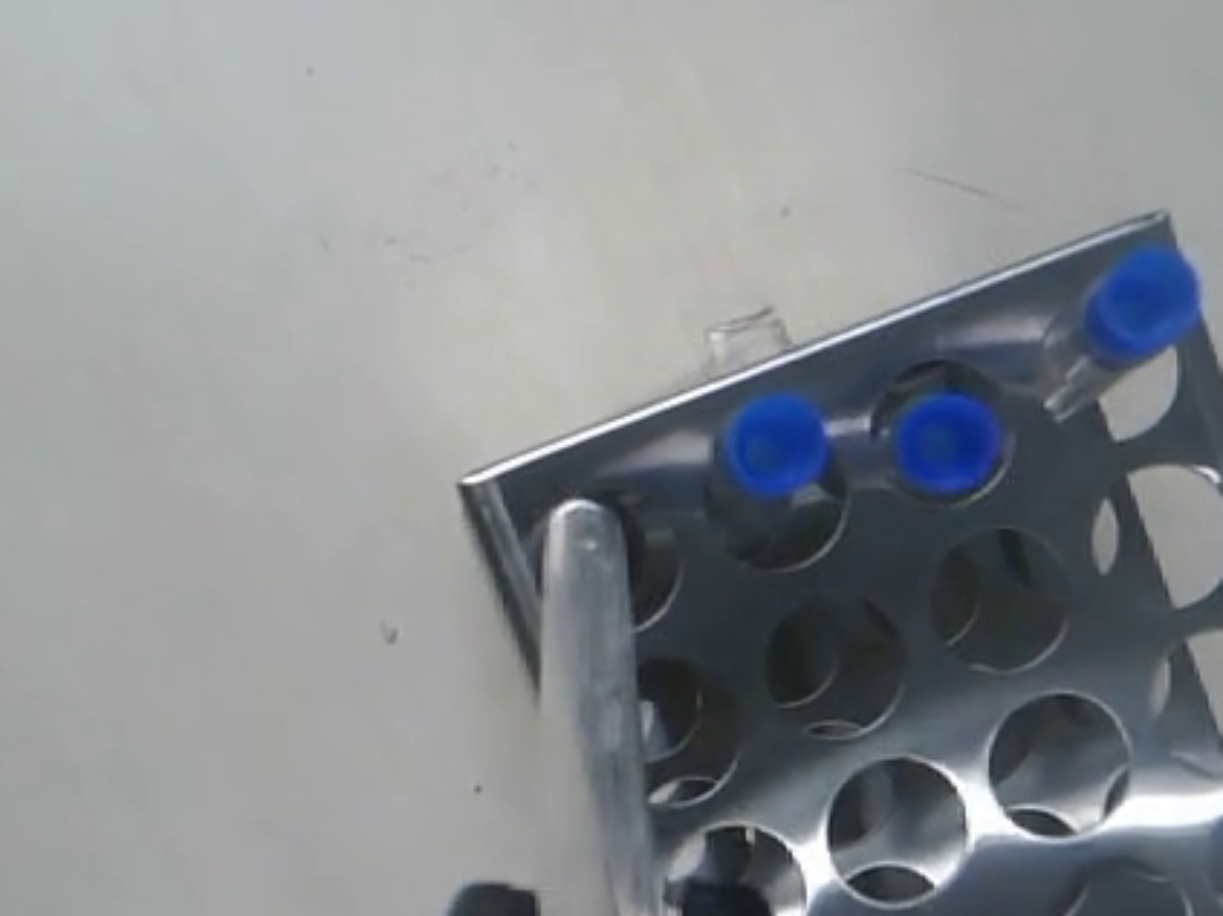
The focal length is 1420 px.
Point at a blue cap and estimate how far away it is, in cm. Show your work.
Pixel: (1146, 304)
Edges: (1108, 274), (1176, 341)
Span in the image = √((1176 - 1108)² + (341 - 274)²) = 95 px
Actual span ≈ 1.1 cm
Distance from the camera = focal length · actual span / span in the image = 1420 · 1.1 / 95 = 16.4 cm
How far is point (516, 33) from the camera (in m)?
0.282
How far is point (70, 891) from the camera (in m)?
0.275
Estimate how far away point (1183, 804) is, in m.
0.210
